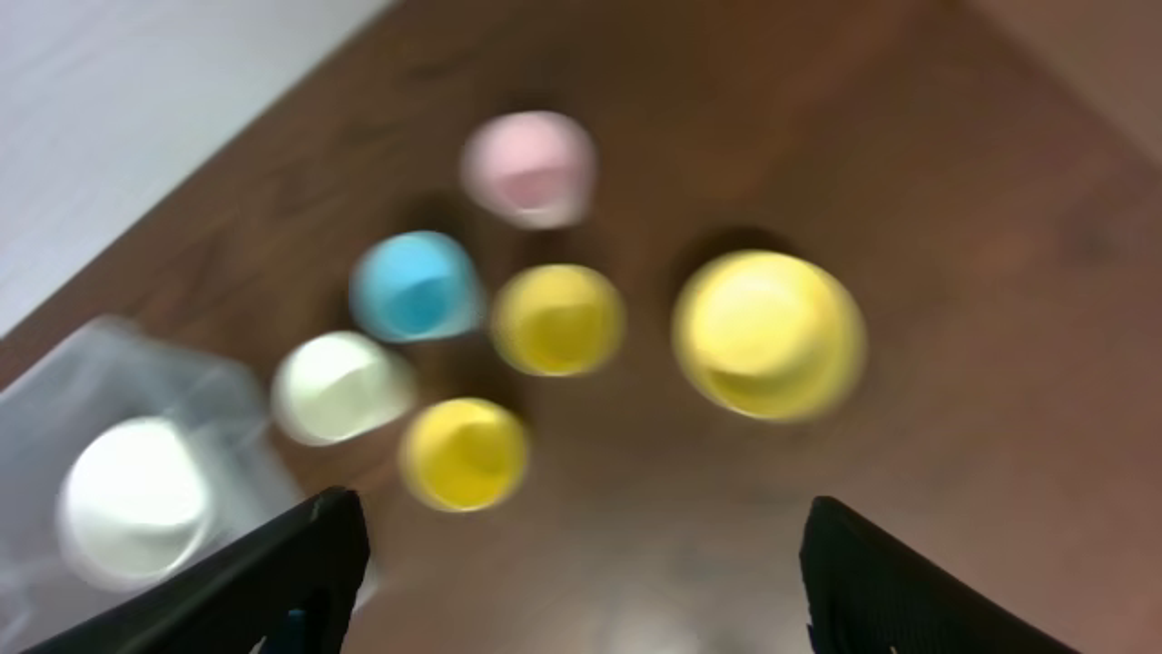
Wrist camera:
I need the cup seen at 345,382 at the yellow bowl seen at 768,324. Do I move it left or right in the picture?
right

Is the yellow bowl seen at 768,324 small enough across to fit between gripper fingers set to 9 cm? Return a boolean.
false

